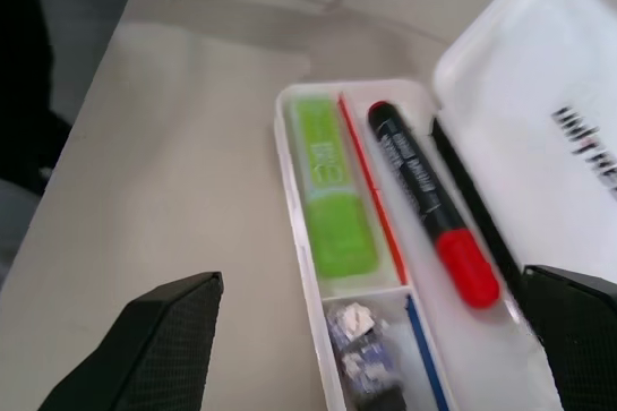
If the marker at column 451, row 236 stays put and the lime-green highlighter at column 337, row 224 is nudged so they separate, which way is the lime-green highlighter at column 337, row 224 nudged, left or right, as the camera sees it?
[1] right
[2] left
2
If the lime-green highlighter at column 337, row 224 and the marker at column 451, row 236 swapped places, which way would the marker at column 451, row 236 have to move across the image, right or left?
[1] left
[2] right
1
